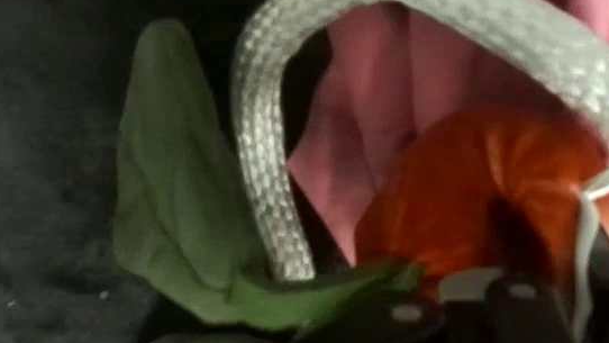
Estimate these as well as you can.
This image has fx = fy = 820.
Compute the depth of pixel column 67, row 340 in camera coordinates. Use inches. 10.1in
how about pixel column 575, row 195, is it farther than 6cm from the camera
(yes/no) Yes
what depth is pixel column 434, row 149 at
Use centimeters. 15.9cm
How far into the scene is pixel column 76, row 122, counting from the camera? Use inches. 8.9in
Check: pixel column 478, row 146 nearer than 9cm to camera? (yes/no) No
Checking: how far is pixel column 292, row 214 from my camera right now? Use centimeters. 23.3cm
